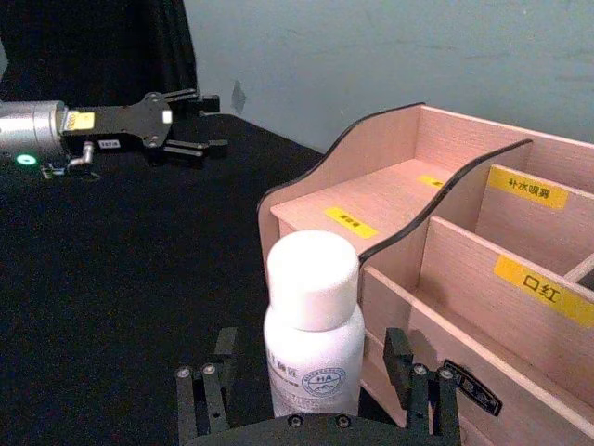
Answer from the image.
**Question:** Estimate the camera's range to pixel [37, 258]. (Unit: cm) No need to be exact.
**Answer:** Measured from the camera, pixel [37, 258] is 40 cm away.

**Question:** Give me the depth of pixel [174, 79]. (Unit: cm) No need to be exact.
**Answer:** From the viewpoint of this photo, pixel [174, 79] is 92 cm away.

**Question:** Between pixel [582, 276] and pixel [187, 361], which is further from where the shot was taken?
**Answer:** Out of pixel [187, 361] and pixel [582, 276], the one further from the camera is pixel [187, 361].

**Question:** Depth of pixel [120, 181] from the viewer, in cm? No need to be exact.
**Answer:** The estimated depth of pixel [120, 181] from the camera is 56 cm.

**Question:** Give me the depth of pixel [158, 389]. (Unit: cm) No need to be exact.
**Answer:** Pixel [158, 389] lies at roughly 26 cm from the camera.

